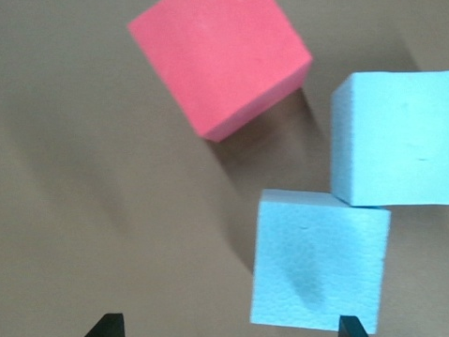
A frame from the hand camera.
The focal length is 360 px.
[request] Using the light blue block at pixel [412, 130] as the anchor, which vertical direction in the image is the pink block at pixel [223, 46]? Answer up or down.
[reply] up
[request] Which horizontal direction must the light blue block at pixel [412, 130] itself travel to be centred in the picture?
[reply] left
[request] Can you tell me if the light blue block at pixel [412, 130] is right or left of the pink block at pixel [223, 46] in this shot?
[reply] right
